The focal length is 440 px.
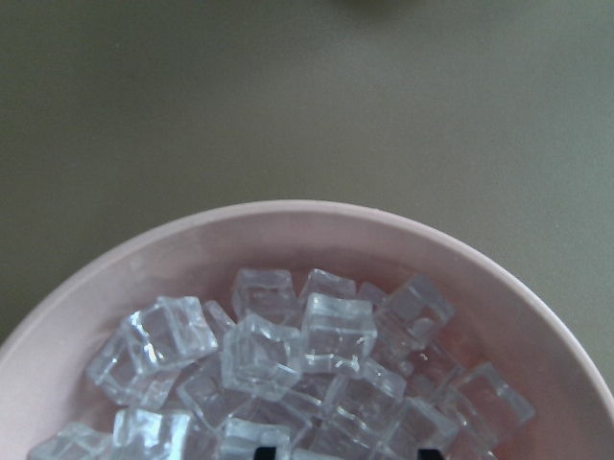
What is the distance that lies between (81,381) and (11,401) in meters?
0.028

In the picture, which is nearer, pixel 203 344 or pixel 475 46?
pixel 203 344

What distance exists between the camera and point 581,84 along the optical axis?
0.769 ft

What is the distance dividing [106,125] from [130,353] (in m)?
0.125

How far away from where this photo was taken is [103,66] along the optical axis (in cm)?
22.8

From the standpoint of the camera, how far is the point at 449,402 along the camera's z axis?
0.179m

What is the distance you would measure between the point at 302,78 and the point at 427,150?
0.075 metres

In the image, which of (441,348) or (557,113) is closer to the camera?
(441,348)

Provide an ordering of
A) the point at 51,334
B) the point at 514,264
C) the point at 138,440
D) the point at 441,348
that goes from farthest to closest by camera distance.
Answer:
the point at 514,264, the point at 441,348, the point at 138,440, the point at 51,334

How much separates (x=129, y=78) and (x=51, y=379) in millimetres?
152

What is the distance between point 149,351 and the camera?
0.525ft

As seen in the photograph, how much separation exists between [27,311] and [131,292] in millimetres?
106

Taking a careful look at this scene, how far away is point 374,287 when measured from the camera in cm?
18.5

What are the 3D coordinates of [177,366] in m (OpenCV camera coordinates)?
(-0.048, 0.051, 0.163)

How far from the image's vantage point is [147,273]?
145 mm

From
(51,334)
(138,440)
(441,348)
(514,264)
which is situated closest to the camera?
(51,334)

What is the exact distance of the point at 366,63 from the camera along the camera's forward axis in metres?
0.232

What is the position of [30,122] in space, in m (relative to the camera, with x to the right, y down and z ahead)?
(-0.141, -0.054, 0.225)

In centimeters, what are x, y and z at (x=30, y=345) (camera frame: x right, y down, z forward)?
(-8.0, 3.4, 12.7)

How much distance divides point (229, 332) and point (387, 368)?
0.063 metres

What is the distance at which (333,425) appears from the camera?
0.173m

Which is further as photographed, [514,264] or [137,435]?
[514,264]

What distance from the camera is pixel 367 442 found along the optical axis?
0.173m
